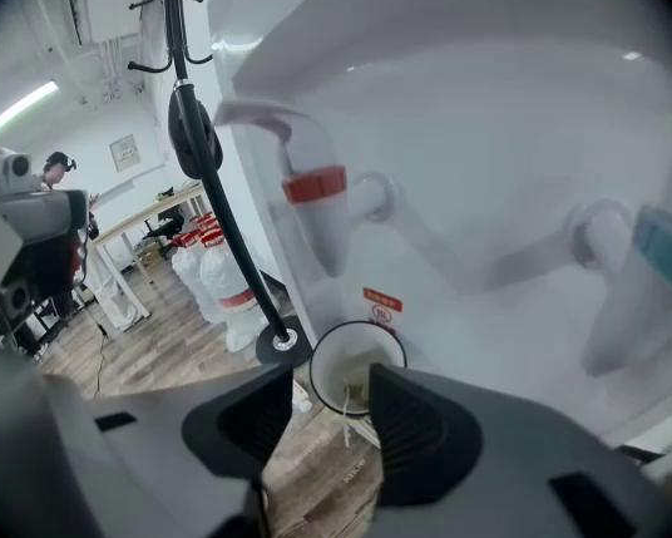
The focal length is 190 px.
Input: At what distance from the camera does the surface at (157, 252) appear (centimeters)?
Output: 245.0 cm
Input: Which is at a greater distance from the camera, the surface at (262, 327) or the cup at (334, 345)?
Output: the surface at (262, 327)
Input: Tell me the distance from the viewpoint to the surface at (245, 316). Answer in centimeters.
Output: 83.9 cm
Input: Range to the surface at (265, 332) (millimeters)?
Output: 845 mm
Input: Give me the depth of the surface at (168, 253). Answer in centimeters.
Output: 245.0 cm
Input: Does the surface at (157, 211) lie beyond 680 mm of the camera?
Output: yes
